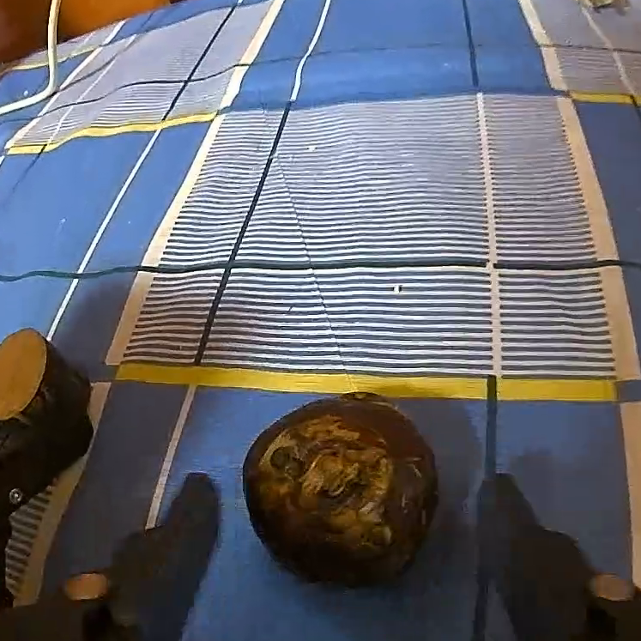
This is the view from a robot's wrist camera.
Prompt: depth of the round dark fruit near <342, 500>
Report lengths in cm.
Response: About 11.0cm.

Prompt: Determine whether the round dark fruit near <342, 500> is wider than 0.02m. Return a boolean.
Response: true

